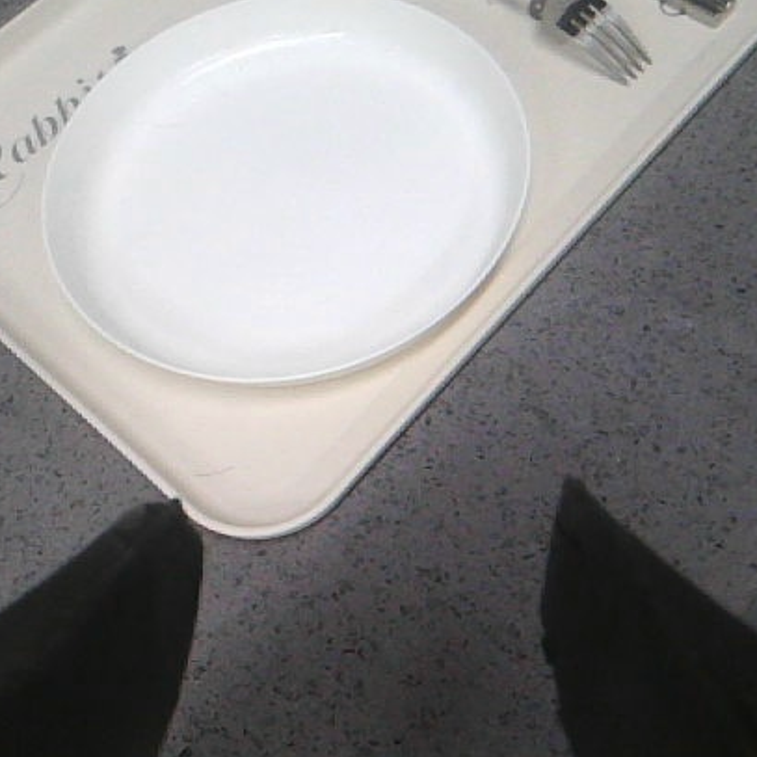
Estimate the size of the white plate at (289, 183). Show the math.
True size ≈ 18.4 cm
Edges: (54, 265), (522, 109)
Size in pixels = √((522 − 54)² + (265 − 109)²) = 493 px
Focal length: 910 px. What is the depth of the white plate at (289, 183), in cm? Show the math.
Distance from the camera = focal length × true size ÷ size in pixels = 910 × 18.4 ÷ 493 = 34.0 cm
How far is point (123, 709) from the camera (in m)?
0.10
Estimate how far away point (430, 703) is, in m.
0.27
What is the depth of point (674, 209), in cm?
33.8
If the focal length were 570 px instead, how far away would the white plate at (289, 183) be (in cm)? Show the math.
Distance from the camera = focal length × true size ÷ size in pixels = 570 × 18.4 ÷ 493 = 21.3 cm
